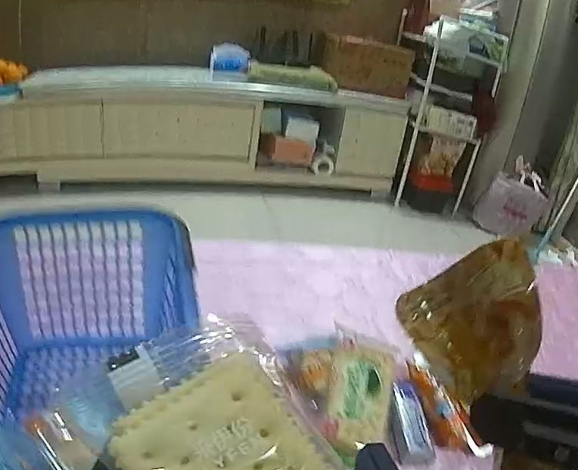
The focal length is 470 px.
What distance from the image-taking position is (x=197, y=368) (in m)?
0.11

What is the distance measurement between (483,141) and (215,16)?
3.922 feet

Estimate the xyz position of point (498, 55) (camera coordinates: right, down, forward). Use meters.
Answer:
(0.831, -0.744, 1.623)

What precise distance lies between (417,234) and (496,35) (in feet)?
2.85

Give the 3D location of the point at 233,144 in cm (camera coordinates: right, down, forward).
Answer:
(-19.6, -33.1, 166.4)

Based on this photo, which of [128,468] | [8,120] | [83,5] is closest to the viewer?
[128,468]

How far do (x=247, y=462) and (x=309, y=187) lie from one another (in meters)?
1.80

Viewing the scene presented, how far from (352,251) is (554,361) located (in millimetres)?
300

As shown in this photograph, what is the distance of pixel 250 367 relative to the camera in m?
0.11

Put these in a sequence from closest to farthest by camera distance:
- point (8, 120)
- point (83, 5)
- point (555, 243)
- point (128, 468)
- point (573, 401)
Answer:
point (128, 468) → point (573, 401) → point (8, 120) → point (83, 5) → point (555, 243)

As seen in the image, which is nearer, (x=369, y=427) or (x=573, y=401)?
(x=573, y=401)

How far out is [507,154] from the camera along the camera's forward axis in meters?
1.80

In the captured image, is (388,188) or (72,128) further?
(388,188)

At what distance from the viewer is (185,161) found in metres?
1.65

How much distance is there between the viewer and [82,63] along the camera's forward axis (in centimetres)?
169.5

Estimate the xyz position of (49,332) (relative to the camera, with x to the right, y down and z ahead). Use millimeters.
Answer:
(-219, 83, 377)

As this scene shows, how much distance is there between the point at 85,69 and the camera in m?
1.63

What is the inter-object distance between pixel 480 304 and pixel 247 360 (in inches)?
3.32

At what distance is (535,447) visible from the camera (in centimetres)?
10.7

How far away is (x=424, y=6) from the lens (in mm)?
1681

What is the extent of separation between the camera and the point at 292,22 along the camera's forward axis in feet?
5.89

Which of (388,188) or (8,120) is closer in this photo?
(8,120)

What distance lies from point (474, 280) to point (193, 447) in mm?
110
